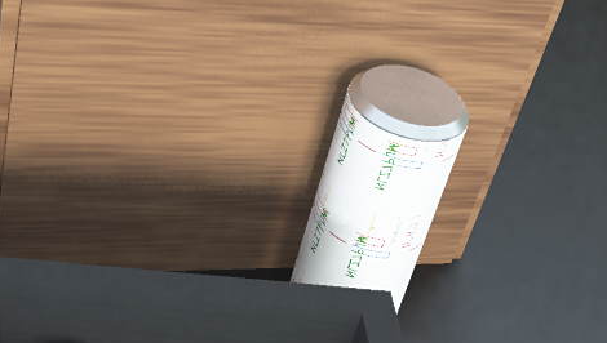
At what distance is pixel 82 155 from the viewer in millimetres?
558

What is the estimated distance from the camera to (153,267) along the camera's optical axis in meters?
0.614

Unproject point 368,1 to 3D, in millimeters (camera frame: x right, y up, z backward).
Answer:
(28, 73, -550)

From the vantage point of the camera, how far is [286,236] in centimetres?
62.7

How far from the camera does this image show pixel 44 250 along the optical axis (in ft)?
1.927

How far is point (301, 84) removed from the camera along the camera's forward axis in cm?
56.9

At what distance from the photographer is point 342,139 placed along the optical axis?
54.2 centimetres

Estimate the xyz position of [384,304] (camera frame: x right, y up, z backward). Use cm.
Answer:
(2.9, -4.7, -45.1)

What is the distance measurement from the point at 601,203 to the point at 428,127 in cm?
26.2

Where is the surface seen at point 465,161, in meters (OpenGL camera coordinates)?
(0.080, 0.005, -0.629)

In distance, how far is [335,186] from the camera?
552mm

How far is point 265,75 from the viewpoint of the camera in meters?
0.559

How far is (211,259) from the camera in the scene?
62.2 centimetres
